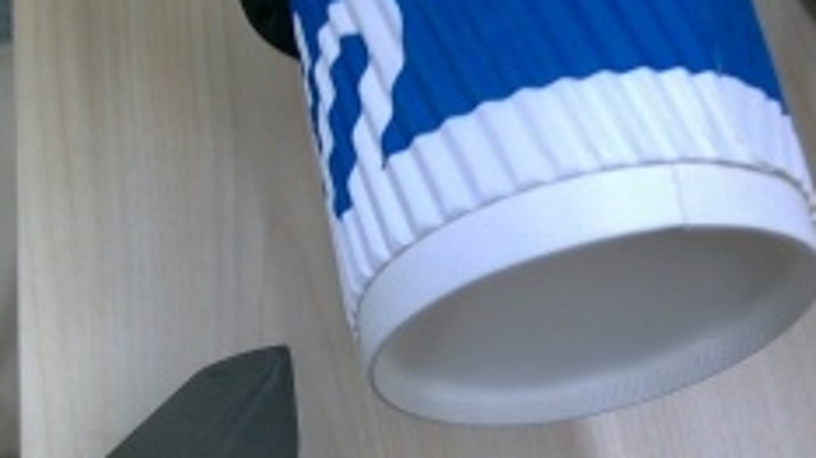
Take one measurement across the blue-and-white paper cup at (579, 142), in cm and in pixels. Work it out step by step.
Physical size ≈ 5.2 cm
Edge pixels: (327, 188), (782, 106)
Apparent size = √((782 - 327)² + (188 - 106)²) = 462 px
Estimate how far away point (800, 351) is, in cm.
19.0
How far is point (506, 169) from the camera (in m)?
0.08
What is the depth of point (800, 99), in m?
0.21
